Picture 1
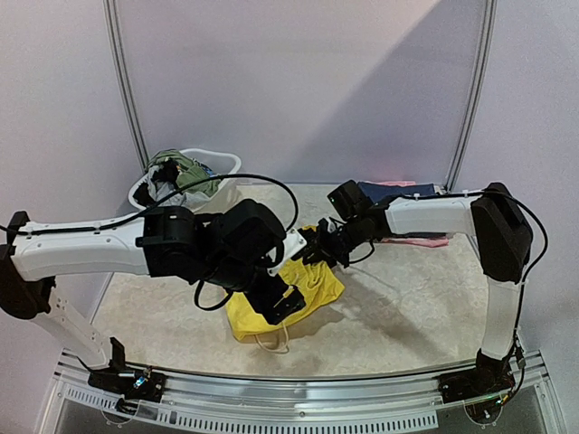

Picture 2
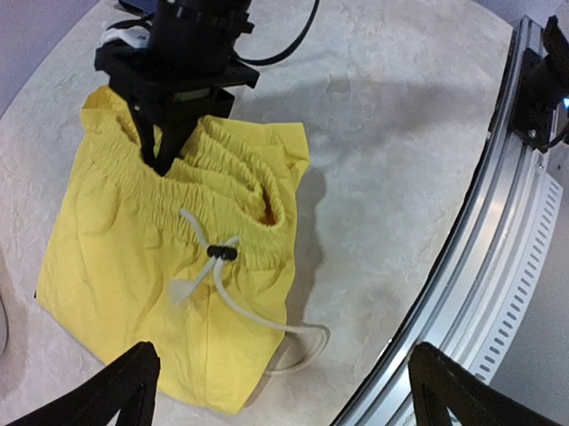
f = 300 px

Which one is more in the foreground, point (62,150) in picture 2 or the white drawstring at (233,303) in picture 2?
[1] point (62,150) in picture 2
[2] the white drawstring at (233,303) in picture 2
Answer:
2
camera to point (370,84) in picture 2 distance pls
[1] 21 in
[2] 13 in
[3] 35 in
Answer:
2
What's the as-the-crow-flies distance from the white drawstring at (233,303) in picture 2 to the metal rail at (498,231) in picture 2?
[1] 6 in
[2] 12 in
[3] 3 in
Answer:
2
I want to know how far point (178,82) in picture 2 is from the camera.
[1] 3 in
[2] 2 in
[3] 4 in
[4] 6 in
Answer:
4
